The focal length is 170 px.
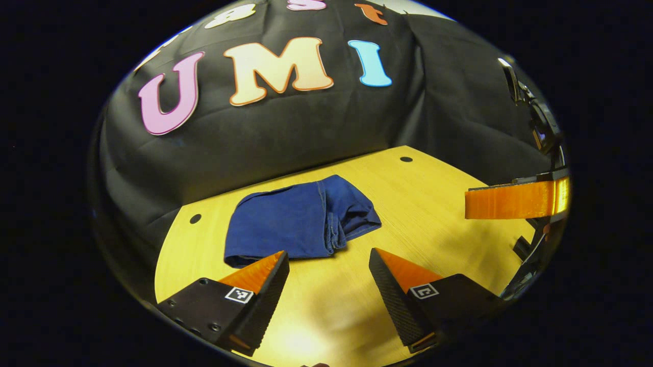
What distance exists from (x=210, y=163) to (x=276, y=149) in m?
0.248

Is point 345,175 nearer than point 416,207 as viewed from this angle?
No

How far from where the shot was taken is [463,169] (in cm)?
53.6

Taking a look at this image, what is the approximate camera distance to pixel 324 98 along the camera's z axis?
0.465 metres

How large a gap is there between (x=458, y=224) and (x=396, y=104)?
0.552 m

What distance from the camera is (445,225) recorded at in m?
0.283

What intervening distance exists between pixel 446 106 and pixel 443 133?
13.8 centimetres

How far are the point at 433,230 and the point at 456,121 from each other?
1.824 feet

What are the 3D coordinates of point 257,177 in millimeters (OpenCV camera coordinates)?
(-251, -41, 556)

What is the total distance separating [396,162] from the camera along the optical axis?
21.95 inches

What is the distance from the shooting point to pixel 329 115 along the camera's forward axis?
50.4 cm

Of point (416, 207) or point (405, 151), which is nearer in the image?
point (416, 207)

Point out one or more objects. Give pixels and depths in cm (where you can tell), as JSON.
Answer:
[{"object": "jeans", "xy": [301, 219]}, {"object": "wooden table", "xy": [433, 203], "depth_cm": 34.7}]

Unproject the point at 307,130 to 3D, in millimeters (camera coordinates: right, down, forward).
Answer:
(-65, -215, 510)

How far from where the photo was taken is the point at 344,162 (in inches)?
23.89

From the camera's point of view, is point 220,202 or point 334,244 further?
point 220,202

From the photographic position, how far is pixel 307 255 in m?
0.266

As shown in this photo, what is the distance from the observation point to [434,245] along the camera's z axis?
250 mm
